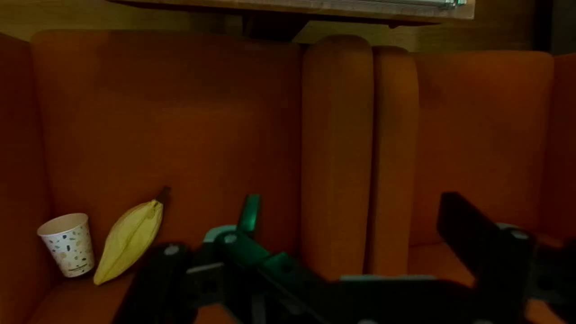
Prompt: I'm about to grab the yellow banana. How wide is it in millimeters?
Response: 88 mm

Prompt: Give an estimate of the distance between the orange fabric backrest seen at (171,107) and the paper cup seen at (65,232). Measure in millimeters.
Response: 332 mm

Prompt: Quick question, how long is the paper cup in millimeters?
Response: 132 mm

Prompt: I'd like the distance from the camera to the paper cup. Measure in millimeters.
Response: 667 mm

